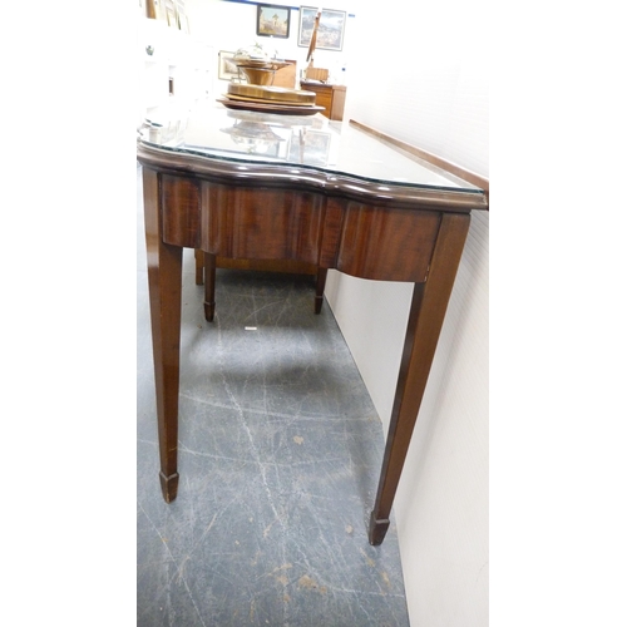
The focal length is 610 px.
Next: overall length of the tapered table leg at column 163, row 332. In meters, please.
0.79 m

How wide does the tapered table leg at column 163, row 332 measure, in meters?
0.06 m

